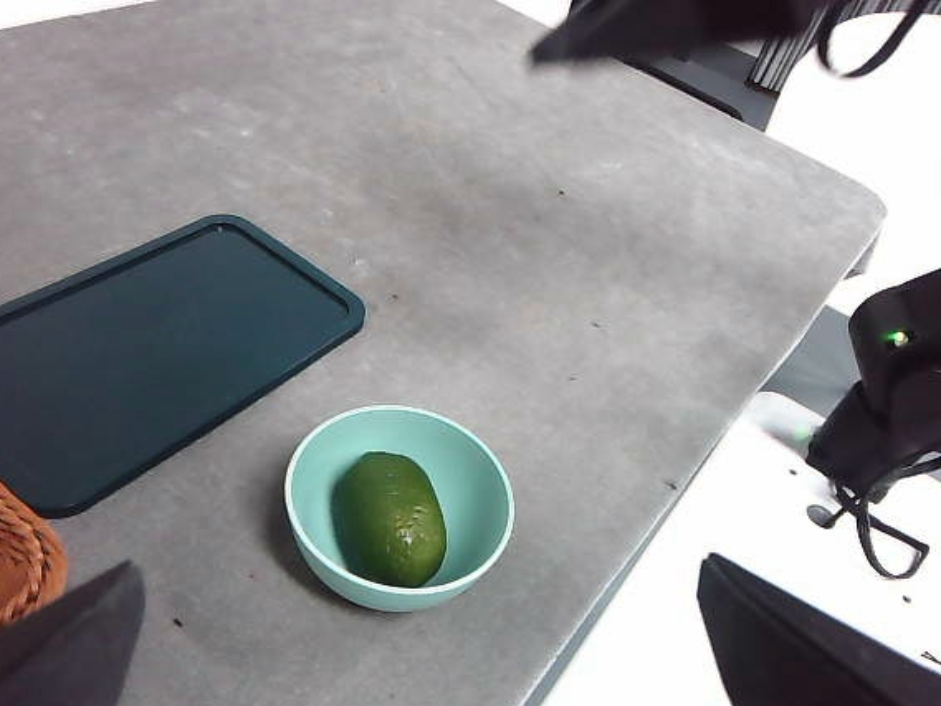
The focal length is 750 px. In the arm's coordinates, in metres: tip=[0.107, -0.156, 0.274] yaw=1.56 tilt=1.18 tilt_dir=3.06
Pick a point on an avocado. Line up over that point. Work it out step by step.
Avocado: at (389, 518)
Going straight down, the gripper lands: below the image
Gap right in the image ≈ 0.013 m
Gap up in the image ≈ 0.170 m
Image right, in the arm's axes = (cos(yaw), sin(yaw)) = (cos(1.56), sin(1.56)) = (0.011, 1.000)
Image up, in the arm's axes = (-sin(yaw), cos(yaw)) = (-1.000, 0.011)
Move = gap right · image right + gap up · image up = 0.013 · (0.011, 1.000) + 0.170 · (-1.000, 0.011) = (-0.170, 0.015) m
Target = tip + move = (0.107, -0.156) + (-0.170, 0.015) = (-0.063, -0.141) m
Length of the move = √((-0.170)² + 0.015²) = 0.171 m
Lined up before moving (within 0.02 m)? 0.171 ≥ 0.02, so no
